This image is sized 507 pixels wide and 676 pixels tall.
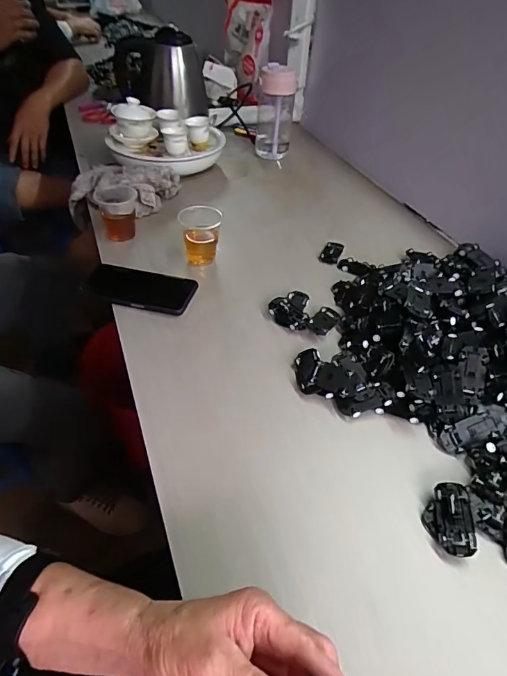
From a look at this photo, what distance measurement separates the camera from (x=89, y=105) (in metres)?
1.126

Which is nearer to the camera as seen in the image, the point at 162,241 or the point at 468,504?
the point at 468,504

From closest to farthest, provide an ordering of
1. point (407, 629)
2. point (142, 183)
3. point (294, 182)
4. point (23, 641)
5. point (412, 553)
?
point (23, 641), point (407, 629), point (412, 553), point (142, 183), point (294, 182)

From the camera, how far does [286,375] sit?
52.0cm

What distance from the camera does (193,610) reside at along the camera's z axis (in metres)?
0.274

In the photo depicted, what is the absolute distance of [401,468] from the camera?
0.435 metres

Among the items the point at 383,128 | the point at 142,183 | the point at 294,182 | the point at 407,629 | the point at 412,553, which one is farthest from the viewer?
the point at 383,128

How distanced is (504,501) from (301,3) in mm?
1153

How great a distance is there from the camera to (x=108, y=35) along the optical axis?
159.4cm

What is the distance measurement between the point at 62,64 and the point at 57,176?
275 millimetres

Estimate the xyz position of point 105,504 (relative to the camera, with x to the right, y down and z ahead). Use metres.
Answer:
(-0.367, 0.414, 1.056)

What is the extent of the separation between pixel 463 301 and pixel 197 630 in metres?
0.474

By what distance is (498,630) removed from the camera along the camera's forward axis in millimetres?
338

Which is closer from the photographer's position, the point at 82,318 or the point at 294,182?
the point at 294,182

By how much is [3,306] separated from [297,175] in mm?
725

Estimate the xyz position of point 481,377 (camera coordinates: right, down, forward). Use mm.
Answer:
(253, 44, 474)

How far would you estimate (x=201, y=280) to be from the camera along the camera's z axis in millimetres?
657

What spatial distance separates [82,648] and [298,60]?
1269 millimetres

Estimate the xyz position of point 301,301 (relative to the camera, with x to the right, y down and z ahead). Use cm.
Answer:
(6.8, -5.2, 60.7)

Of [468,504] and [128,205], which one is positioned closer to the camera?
[468,504]

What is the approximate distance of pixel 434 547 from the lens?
0.383 m

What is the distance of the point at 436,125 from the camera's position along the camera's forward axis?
1.439m

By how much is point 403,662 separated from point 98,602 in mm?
232
